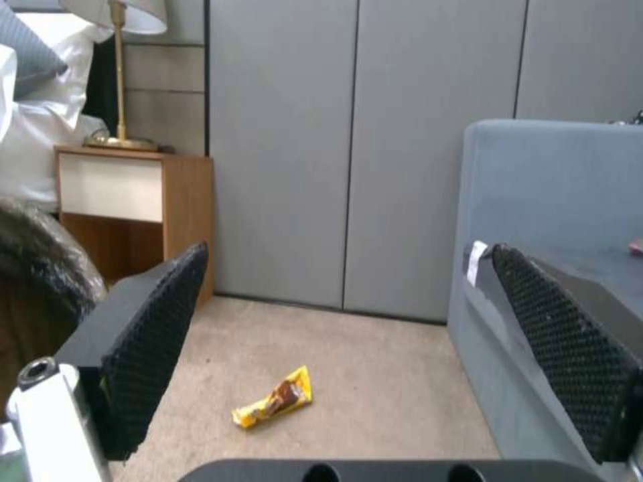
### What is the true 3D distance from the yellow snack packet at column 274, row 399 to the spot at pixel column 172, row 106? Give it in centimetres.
My estimate is 99.6 cm.

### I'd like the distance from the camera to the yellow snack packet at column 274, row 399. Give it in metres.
The depth is 0.760 m.

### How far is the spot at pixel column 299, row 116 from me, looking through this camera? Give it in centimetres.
Its depth is about 123.1 cm.

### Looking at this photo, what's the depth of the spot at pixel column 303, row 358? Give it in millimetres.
1011 mm.

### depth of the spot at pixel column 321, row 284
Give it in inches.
The depth is 52.6 in.

